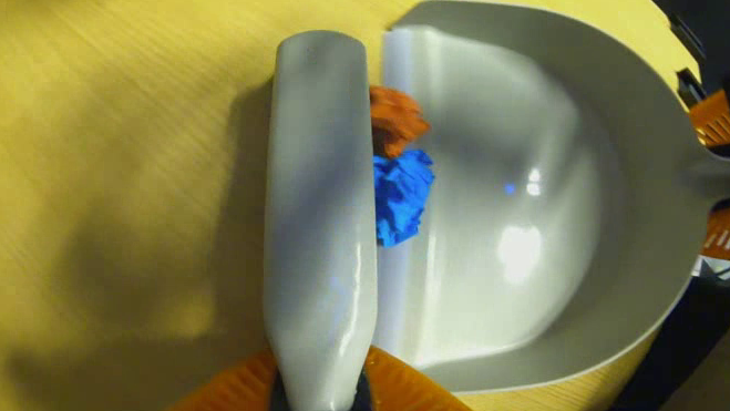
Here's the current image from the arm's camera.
The camera is separated from the wooden desktop at x=74, y=146 by 135 mm.
The photo places pixel x=394, y=261 at a depth of 169 mm.
The camera sees the small grey broom at x=319, y=213 at a depth of 107 mm.
In camera coordinates, pixel x=451, y=47 has a depth of 190 mm.
The distance from the wooden desktop at x=74, y=146 to the small grey broom at x=319, y=213 is 141 mm.
Pixel x=73, y=73 lies at a distance from pixel x=450, y=171 of about 222 mm.
